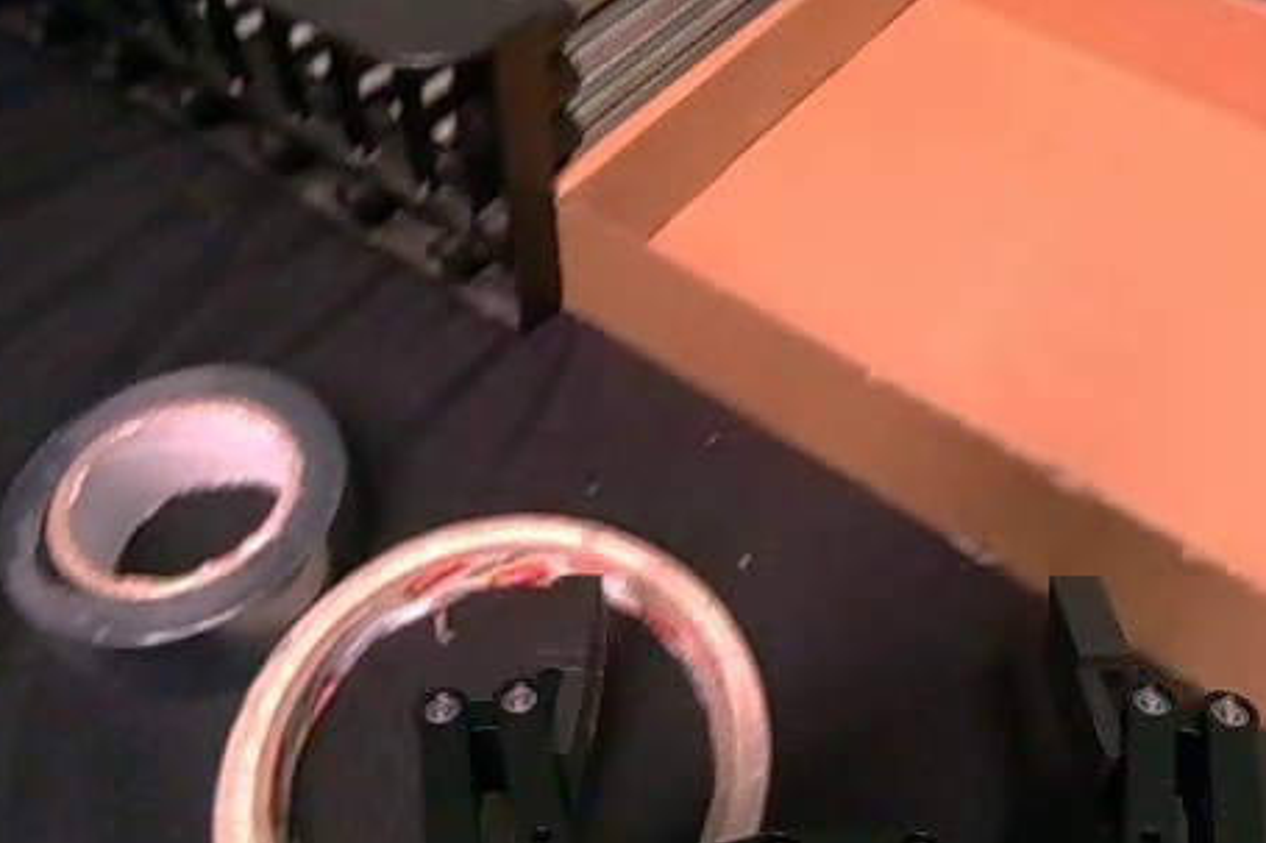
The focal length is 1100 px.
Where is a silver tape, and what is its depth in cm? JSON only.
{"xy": [204, 429], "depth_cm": 21.9}
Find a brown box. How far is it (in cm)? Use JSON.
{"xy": [1131, 265], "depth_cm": 30.1}
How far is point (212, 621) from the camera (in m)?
0.186
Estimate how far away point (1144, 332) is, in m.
0.284
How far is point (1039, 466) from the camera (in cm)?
20.8
